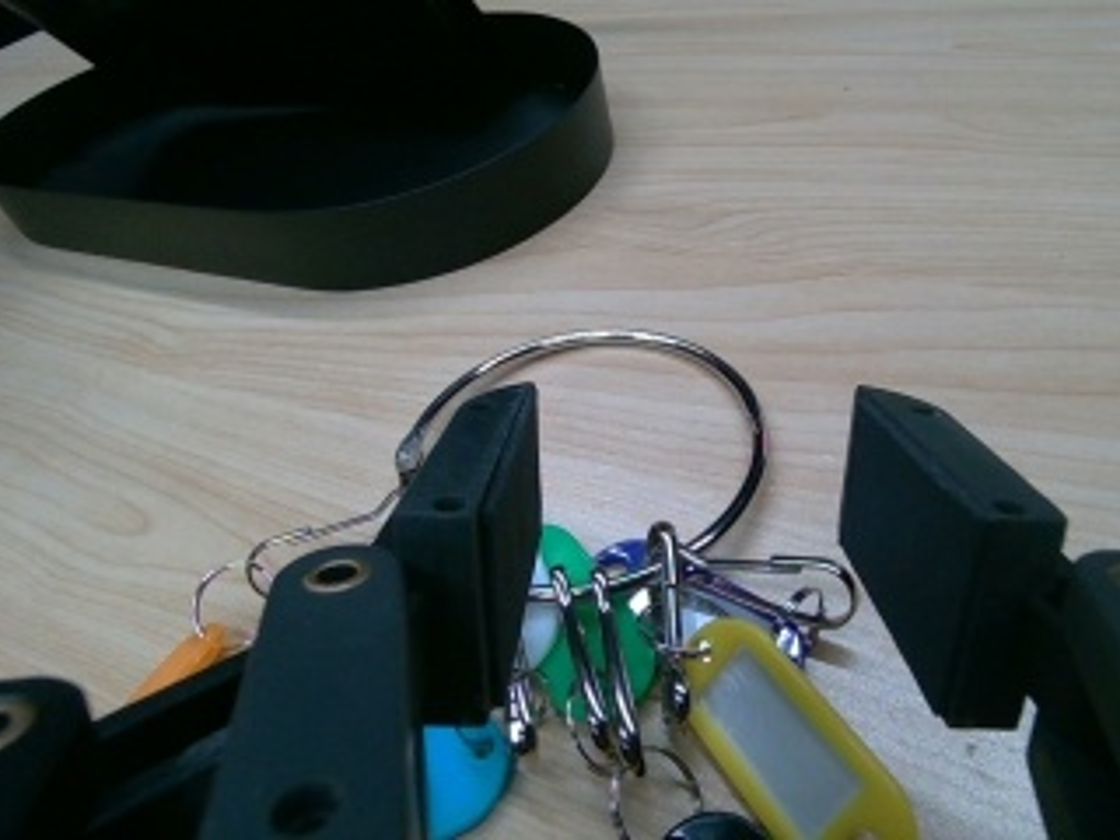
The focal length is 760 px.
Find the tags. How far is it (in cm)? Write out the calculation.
Location: (768, 719)
Edge pixels: (738, 795), (835, 710)
Span in the image = √((835 − 738)² + (795 − 710)²) = 129 px
Actual span ≈ 2.0 cm
Depth = focal length × actual span / span in the image = 760 × 2.0 / 129 = 11.8 cm
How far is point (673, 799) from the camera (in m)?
0.124
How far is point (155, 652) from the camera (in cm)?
16.2
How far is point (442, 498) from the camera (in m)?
0.077
